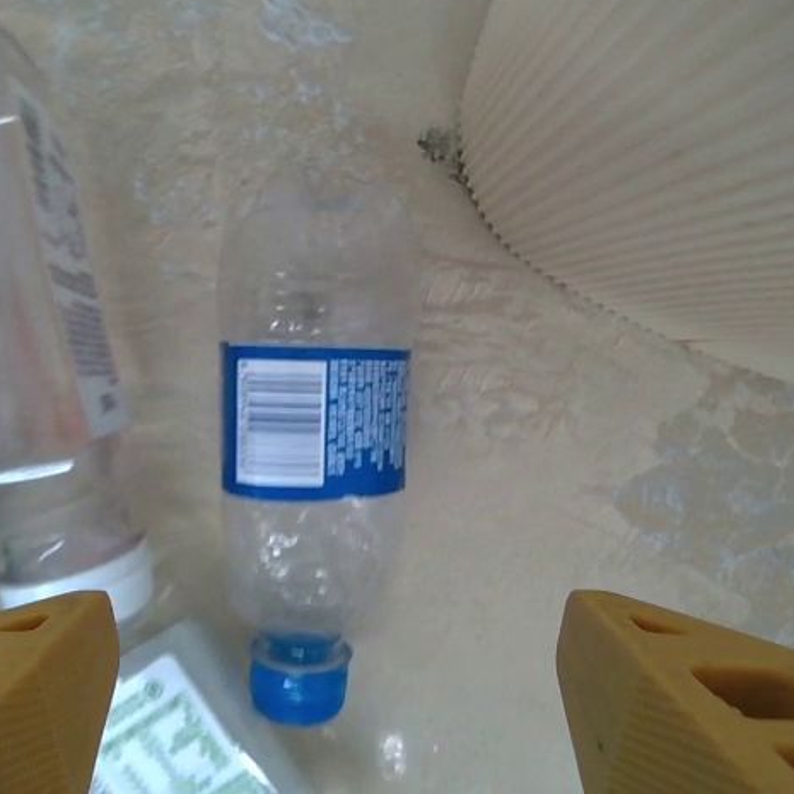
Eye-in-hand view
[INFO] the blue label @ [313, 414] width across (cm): 5.2
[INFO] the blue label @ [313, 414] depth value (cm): 18.0
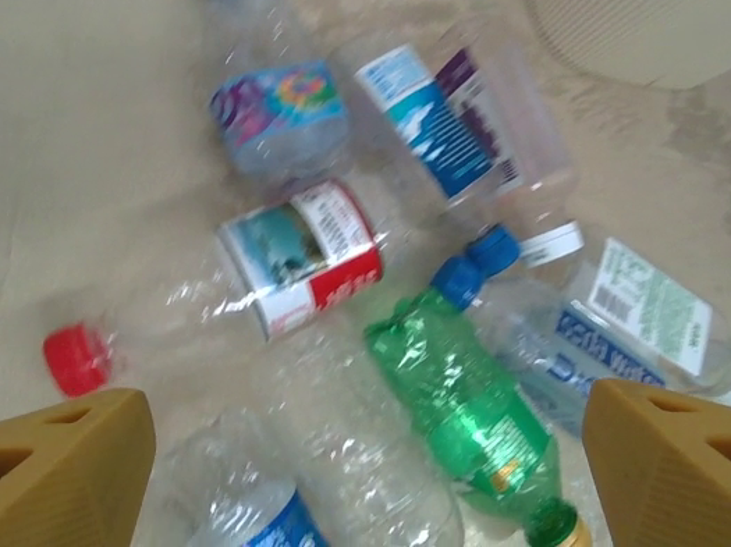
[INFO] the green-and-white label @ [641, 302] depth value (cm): 34.6
